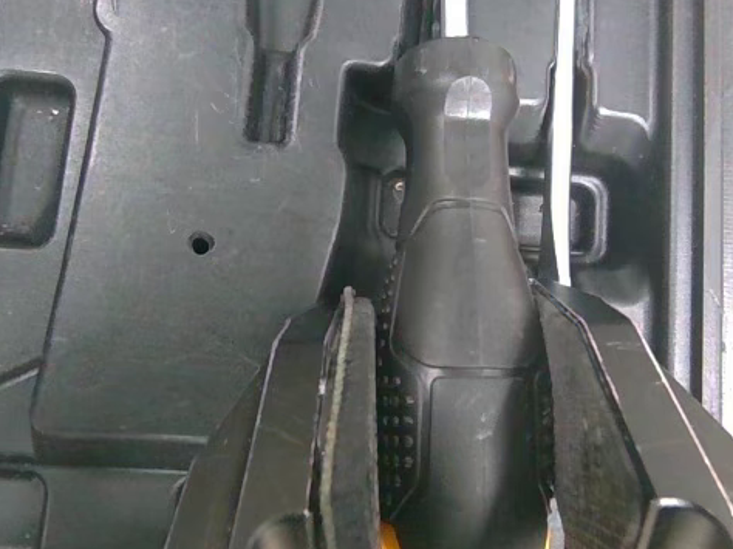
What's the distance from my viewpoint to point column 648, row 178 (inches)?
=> 4.6 inches
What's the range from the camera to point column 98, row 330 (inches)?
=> 3.8 inches
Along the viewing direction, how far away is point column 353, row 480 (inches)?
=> 2.5 inches
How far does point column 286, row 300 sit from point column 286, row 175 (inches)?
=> 0.8 inches
